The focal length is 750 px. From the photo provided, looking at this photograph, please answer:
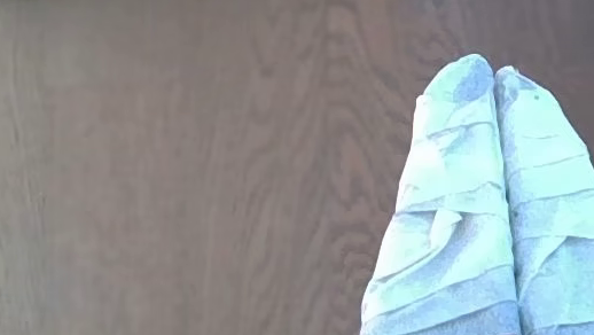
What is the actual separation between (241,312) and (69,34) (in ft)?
0.980

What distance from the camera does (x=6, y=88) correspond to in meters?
0.729

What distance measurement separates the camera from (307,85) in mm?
677

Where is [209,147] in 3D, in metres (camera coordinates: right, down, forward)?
(-0.075, -0.019, 0.690)

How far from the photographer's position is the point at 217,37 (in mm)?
694

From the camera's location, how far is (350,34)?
0.673 metres

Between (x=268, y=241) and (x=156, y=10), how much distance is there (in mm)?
235

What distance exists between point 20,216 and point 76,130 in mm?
94

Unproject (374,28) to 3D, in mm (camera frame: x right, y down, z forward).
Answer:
(72, -126, 669)

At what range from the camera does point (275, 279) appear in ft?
2.219

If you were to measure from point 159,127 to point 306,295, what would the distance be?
0.200 meters

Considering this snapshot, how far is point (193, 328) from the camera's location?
27.22 inches

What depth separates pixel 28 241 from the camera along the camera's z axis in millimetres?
726

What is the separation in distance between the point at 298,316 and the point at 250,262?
64 mm

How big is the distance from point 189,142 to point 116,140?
0.221 feet

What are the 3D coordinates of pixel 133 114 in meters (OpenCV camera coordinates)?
(-0.143, -0.049, 0.704)

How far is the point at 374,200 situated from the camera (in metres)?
0.661

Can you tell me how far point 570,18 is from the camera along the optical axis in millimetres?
631
